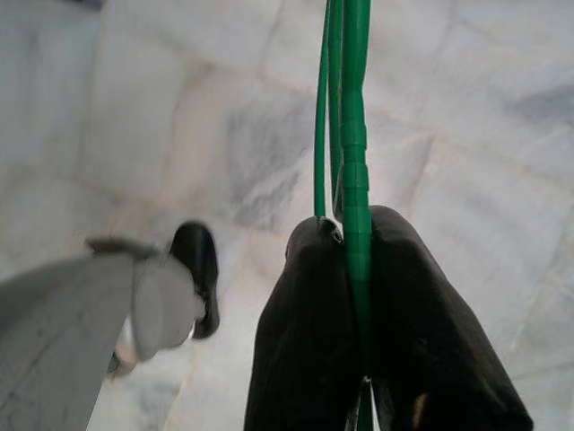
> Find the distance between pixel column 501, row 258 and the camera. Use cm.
64.4 cm
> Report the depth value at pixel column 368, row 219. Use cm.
7.1 cm
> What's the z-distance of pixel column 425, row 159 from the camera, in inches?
24.8 in
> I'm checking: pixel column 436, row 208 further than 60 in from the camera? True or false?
false
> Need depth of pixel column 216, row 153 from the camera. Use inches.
23.8 in
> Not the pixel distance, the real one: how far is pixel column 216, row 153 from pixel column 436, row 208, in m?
0.390 m
